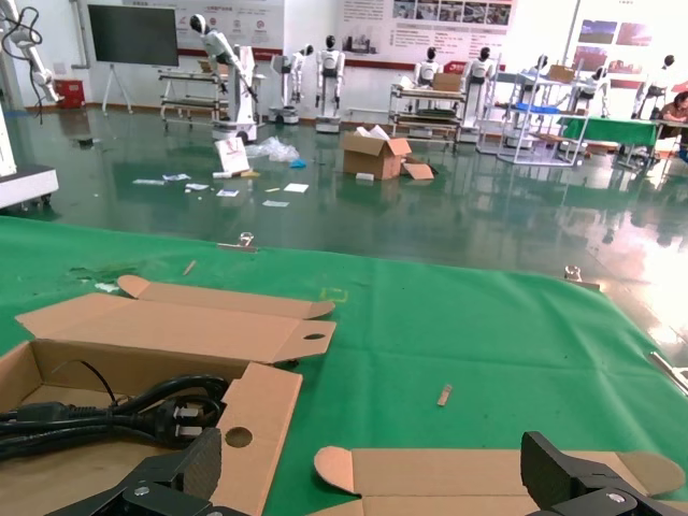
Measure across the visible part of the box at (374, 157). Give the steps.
True size ≈ 55.5 cm
Edges: (344, 154), (400, 160)
Size in pixels = √((400 − 344)² + (160 − 154)²) = 56 px
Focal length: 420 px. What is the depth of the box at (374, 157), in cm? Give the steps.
Distance from the camera = focal length × true size ÷ size in pixels = 420 × 55.5 ÷ 56 = 416.2 cm
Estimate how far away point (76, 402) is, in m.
0.394
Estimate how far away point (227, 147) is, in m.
3.928
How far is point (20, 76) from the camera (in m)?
4.909
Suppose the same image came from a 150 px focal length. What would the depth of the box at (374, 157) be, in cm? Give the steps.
Distance from the camera = focal length × true size ÷ size in pixels = 150 × 55.5 ÷ 56 = 148.7 cm
